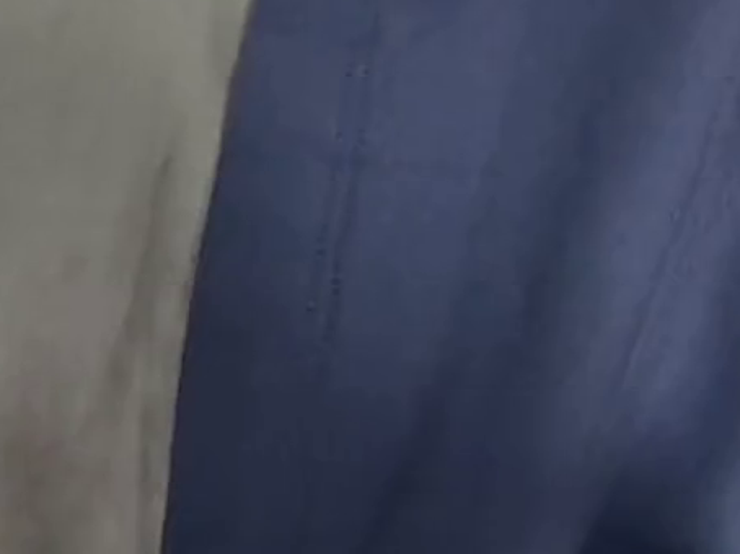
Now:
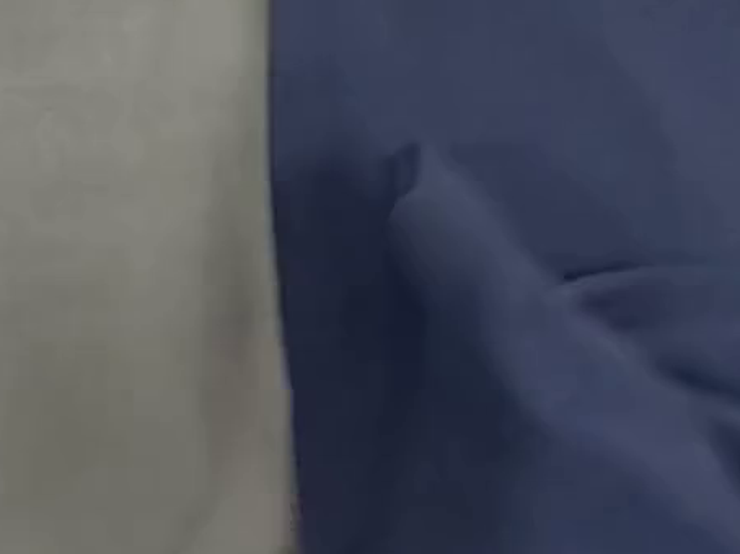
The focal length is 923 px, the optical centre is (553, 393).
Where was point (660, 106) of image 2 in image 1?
out of view
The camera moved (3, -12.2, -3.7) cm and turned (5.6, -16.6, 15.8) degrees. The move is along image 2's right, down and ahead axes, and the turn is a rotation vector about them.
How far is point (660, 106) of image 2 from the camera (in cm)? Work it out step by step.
Same point in image 1: out of view, so can't triangulate
Depth by eye ≈ 26.2 cm
